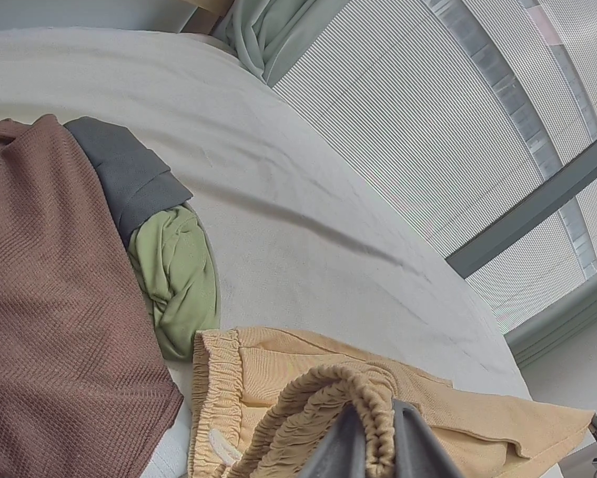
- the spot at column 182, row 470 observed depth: 15.1 cm
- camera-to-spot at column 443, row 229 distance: 128.9 cm
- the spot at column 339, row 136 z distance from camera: 113.5 cm
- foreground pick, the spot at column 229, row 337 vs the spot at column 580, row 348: The spot at column 229, row 337
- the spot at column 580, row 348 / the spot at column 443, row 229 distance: 141.0 cm
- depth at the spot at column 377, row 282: 53.2 cm
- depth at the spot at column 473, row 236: 128.7 cm
